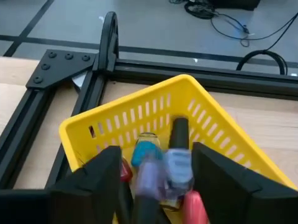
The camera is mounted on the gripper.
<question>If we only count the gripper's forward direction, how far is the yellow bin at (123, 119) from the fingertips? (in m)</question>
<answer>0.055</answer>
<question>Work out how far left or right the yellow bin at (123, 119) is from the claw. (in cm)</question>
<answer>left by 2.1</answer>
